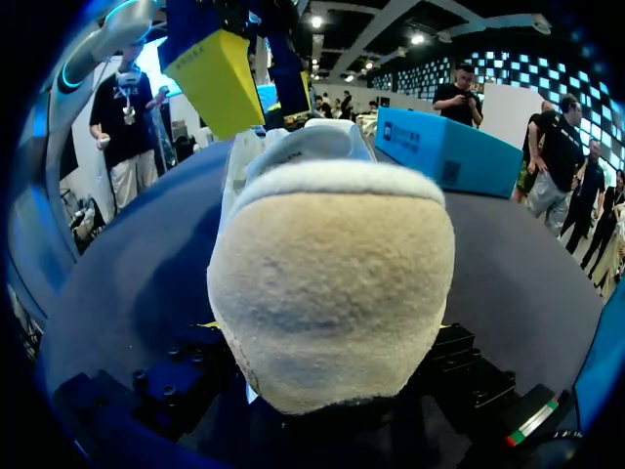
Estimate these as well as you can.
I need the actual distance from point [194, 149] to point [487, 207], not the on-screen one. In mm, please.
4402mm.

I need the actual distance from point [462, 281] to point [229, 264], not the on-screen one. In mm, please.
200mm.

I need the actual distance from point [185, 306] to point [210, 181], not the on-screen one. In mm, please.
296mm.

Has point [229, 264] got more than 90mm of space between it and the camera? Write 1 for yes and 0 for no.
0

